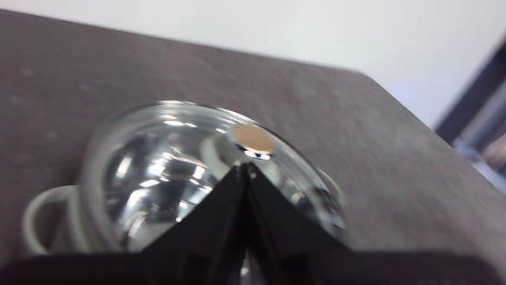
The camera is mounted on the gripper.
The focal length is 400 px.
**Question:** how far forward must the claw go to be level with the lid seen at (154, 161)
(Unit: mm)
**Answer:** Approx. 238 millimeters

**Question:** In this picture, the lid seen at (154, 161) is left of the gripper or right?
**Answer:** Left

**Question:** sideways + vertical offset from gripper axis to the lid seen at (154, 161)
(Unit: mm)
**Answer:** 90 millimeters left / 131 millimeters down

